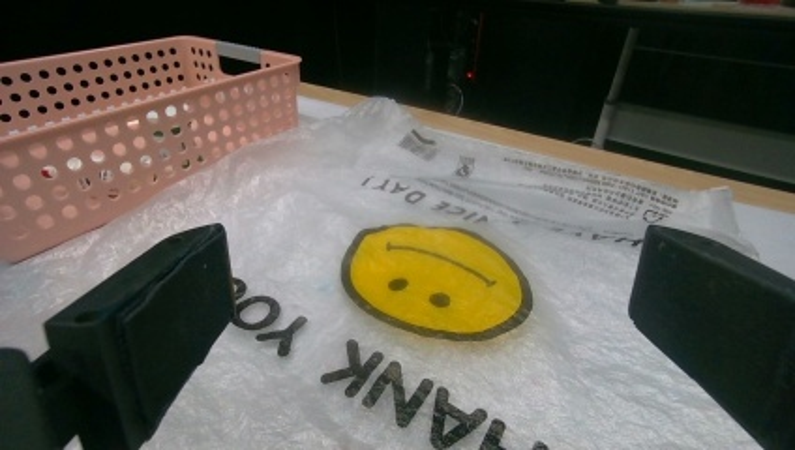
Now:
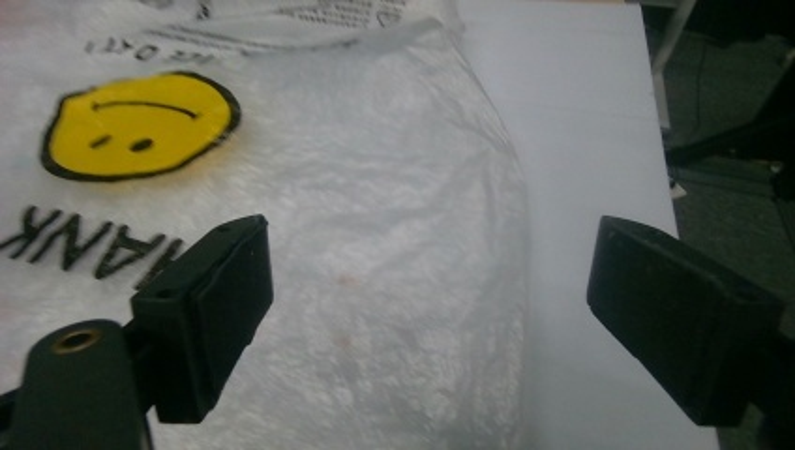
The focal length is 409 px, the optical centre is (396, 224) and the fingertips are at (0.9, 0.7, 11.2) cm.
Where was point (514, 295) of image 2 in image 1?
out of view
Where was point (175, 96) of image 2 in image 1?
[465, 256]
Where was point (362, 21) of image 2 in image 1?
[628, 214]
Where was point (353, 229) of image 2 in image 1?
out of view
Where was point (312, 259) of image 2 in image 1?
out of view
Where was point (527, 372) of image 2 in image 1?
out of view
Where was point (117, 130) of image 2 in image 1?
[412, 277]
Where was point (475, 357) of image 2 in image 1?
out of view
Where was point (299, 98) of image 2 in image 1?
[585, 285]
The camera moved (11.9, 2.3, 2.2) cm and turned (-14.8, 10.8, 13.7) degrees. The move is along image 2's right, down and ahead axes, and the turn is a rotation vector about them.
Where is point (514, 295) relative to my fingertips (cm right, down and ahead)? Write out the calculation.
In image 1: out of view, so can't triangulate
Depth ~ 15.0 cm
Right of the camera = (x - centre x) * depth / focal length = (514 - 396) * 15.0 / 409 = 4.3 cm
Down from the camera = (y - centre y) * depth / focal length = (295 - 224) * 15.0 / 409 = 2.6 cm
From the fingertips = (right, down, depth) - fingertips = (4.3, 2.6, 15.0) - (0.9, 0.7, 11.2) = (3.4, 1.9, 3.8) cm
Between the fingers? no
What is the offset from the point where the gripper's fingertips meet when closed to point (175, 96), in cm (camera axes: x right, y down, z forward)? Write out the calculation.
In image 1: (465, 256)
Lens distortion: small
Corrected for the turn = (465, 256) rotated by (14.8, -10.8, -13.7) degrees = (381, 142)
Disparity in x = 381 - 175 = 206 px
Pixels from centre = 381 - 396 = -15 px
Depth = (focal length * move right - pixels from centre * move ahead) / disparity = (409 * 11.9 - (-15) * 2.2) / 206 = (4867.1 - (-33)) / 206 = 4900.1 / 206 = 23.8 cm
Right of the camera = (x - centre x) * depth / focal length = (175 - 396) * 23.8 / 409 = -12.9 cm
Down from the camera = (y - centre y) * depth / focal length = (96 - 224) * 23.8 / 409 = -7.4 cm
From the fingertips = (right, down, depth) - fingertips = (-12.9, -7.4, 23.8) - (0.9, 0.7, 11.2) = (-13.8, -8.1, 12.6) cm
Between the fingers? no
